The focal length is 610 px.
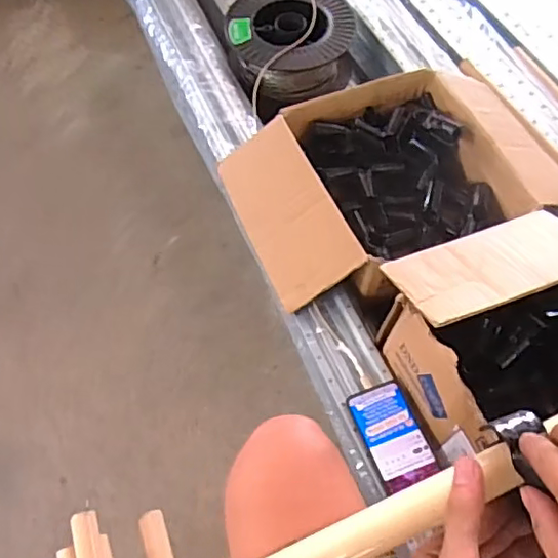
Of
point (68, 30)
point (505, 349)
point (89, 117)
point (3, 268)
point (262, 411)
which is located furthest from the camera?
point (68, 30)

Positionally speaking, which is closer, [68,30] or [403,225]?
[403,225]

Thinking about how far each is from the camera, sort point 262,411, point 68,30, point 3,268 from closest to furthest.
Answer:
point 262,411 < point 3,268 < point 68,30

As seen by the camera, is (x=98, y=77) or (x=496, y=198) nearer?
(x=496, y=198)

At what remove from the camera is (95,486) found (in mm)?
900

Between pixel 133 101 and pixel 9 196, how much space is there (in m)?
0.32

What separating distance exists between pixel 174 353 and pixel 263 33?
1.972ft

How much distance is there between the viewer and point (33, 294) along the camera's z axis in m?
1.09

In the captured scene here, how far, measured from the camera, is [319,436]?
449mm

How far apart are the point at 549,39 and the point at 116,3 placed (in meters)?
0.96

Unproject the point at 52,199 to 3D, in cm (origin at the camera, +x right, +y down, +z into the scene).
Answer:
(-43.8, -15.4, 118.0)

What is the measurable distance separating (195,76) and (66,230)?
1.224 ft

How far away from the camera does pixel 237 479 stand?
0.43 metres

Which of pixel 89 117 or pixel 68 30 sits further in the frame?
pixel 68 30

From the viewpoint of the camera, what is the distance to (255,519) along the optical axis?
0.41 meters

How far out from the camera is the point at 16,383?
3.247 ft

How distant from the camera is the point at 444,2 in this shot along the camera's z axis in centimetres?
129.2

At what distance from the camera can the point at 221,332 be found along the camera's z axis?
3.321 ft

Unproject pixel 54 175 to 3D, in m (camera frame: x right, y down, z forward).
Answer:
(-0.442, -0.203, 1.201)

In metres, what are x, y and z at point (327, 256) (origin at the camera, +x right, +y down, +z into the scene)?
(0.068, -0.031, 0.849)

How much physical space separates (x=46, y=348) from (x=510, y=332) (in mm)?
724

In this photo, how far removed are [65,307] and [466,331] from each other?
0.67m

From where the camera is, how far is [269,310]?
40.47 inches
